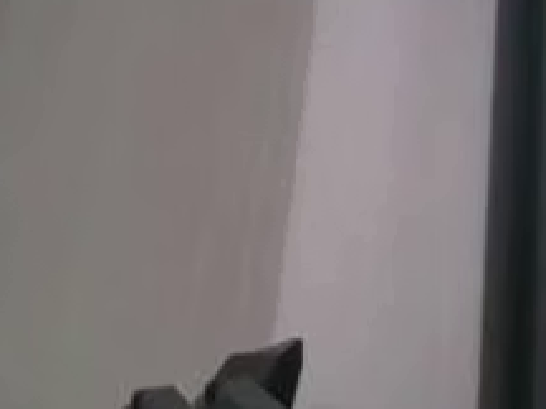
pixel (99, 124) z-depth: 1418 mm.
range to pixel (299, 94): 1236 mm.
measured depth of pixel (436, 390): 1022 mm.
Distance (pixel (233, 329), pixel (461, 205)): 358 mm.
